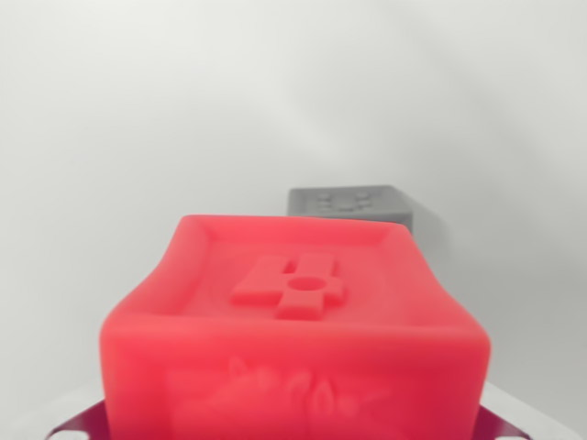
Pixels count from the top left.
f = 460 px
Q1. Which would the camera see as farther away: the spot at 407,61 or the spot at 324,226?
A1. The spot at 407,61.

Q2. What is the depth value of the spot at 238,46 in inches?
A2. 8.9 inches.

Q3. Now determine: the spot at 108,260 or the spot at 242,357, which is farther from the camera?
A3. The spot at 108,260.

Q4. Need depth of the spot at 78,232 from the camera. Give it in inches.
A4. 10.0 inches.

